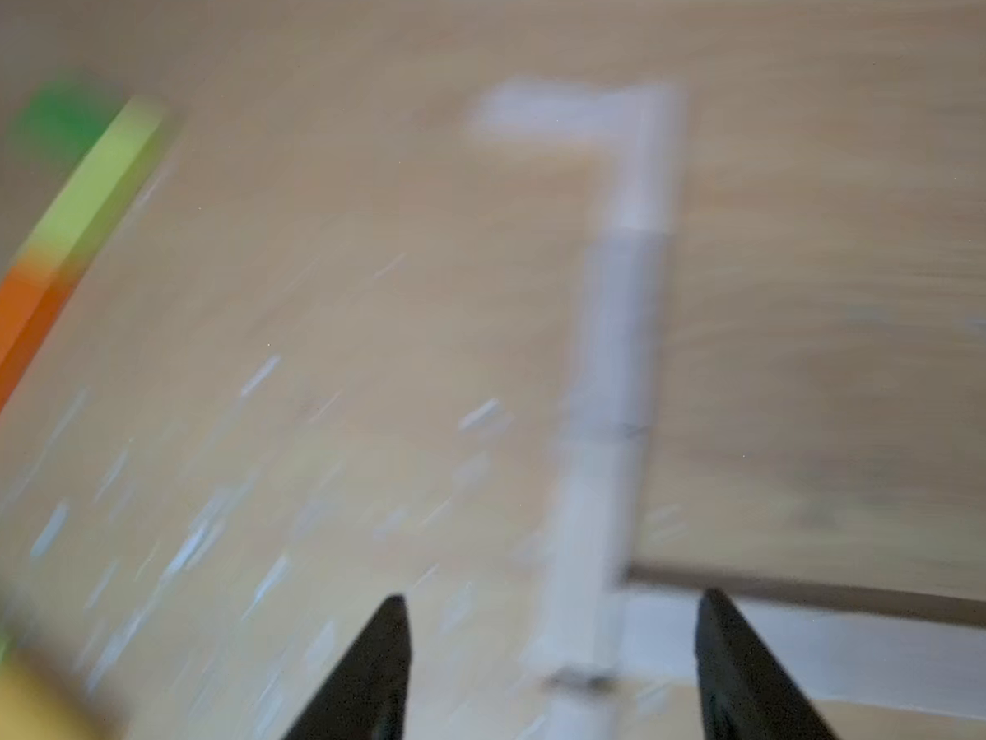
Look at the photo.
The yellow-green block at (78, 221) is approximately 3.6 centimeters in width.
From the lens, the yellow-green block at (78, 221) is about 32.1 centimeters away.
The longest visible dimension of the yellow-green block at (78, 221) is 11.7 centimeters.
